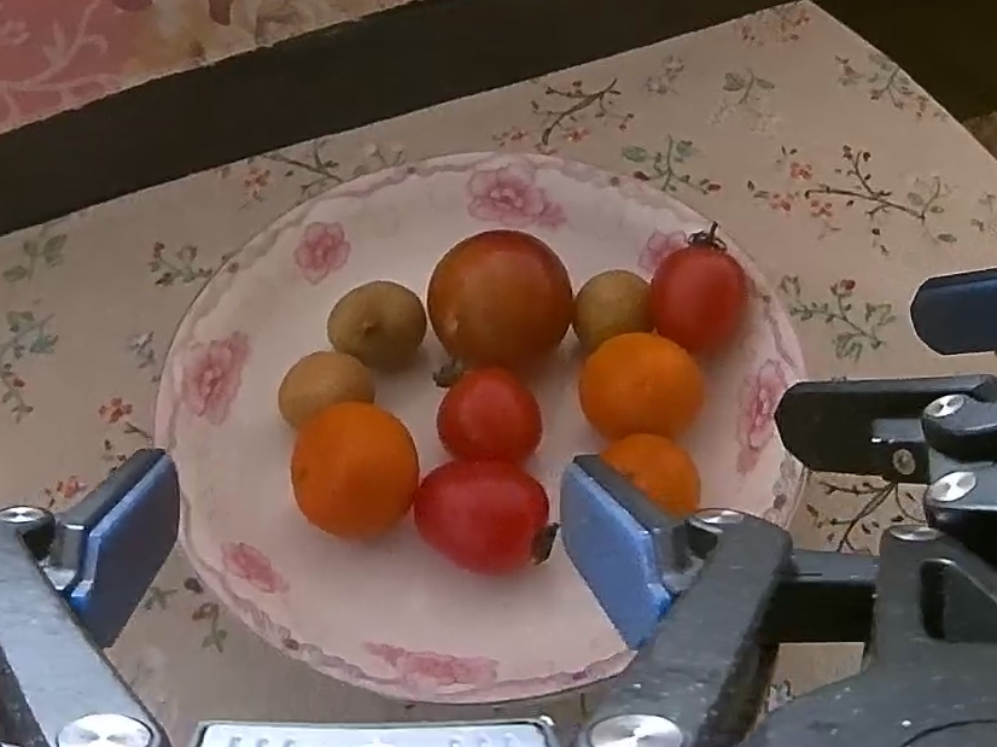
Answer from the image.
For a person standing where the camera is and facing the same way, which hand, right or left, is farther from the brown fruit at <320, 377>?
A) right
B) left
A
Suppose a half-photo thumbnail must exclude the brown fruit at <320, 377>. Which half, left or right, should it show?
A) right
B) left
A
